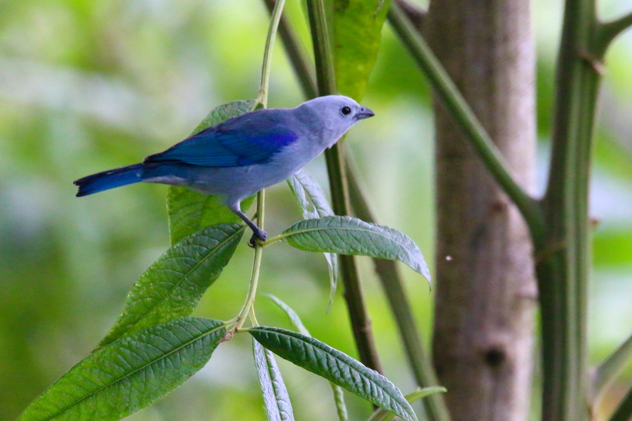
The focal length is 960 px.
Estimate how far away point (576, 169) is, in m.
0.53
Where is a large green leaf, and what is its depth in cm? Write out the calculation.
Position in the image: (355, 240)
Endpoints: (285, 230), (422, 255)
Apparent span = sqrt((422 - 285)^2 + (255 - 230)^2) = 139 px
True span: about 6.0 cm
Depth = focal length * true span / apparent span = 960 * 6.0 / 139 = 41.4 cm
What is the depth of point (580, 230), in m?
0.53
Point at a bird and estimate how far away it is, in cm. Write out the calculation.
Position in the image: (243, 153)
Endpoints: (78, 196), (374, 113)
Apparent span = sqrt((374 - 78)^2 + (196 - 113)^2) = 307 px
True span: about 16.8 cm
Depth = focal length * true span / apparent span = 960 * 16.8 / 307 = 52.5 cm
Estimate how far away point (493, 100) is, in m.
0.61
